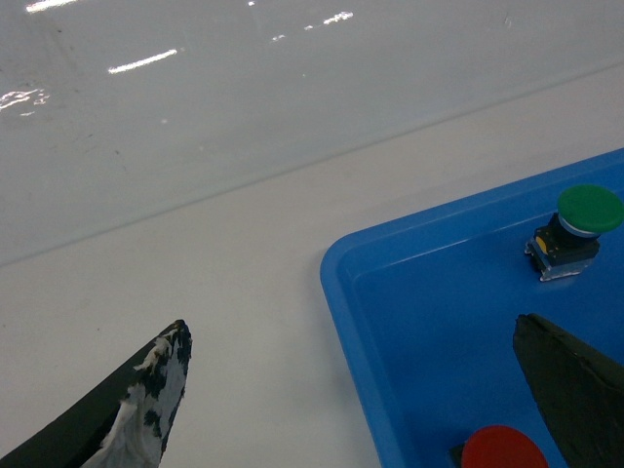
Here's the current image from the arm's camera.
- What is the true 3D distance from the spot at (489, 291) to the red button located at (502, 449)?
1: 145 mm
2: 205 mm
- 1
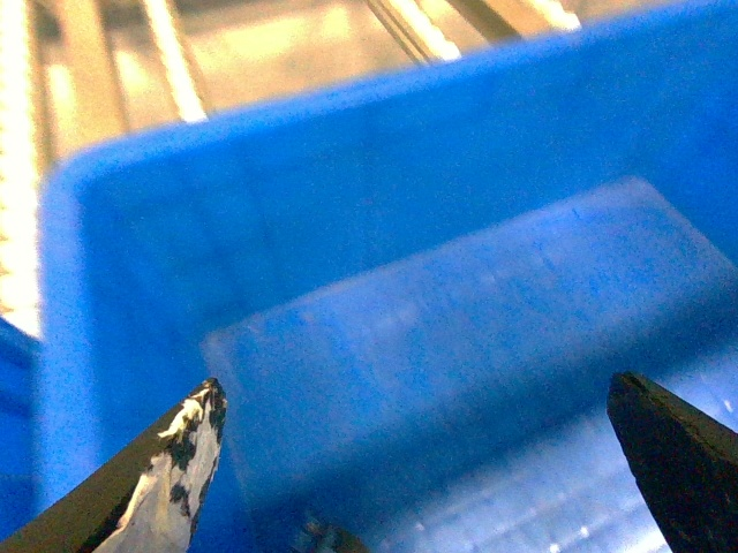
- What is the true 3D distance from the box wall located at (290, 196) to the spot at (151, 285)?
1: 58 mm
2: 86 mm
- 2
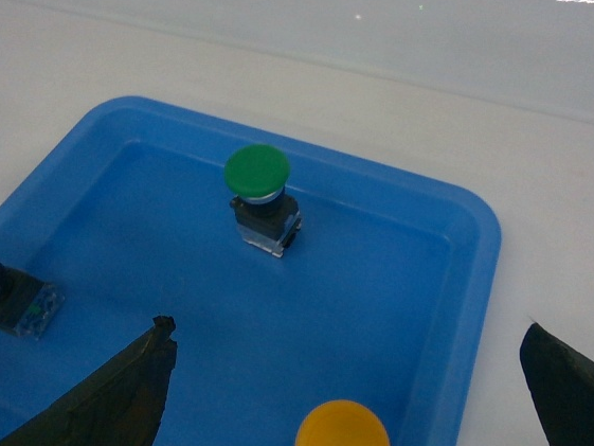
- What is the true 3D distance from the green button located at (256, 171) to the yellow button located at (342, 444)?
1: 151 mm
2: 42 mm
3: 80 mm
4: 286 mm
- 1
